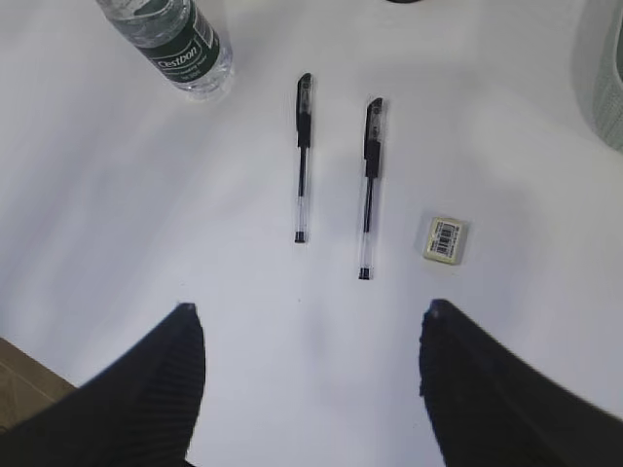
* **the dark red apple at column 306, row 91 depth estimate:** no dark red apple visible
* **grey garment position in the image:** not visible
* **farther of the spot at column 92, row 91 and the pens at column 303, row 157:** the spot at column 92, row 91
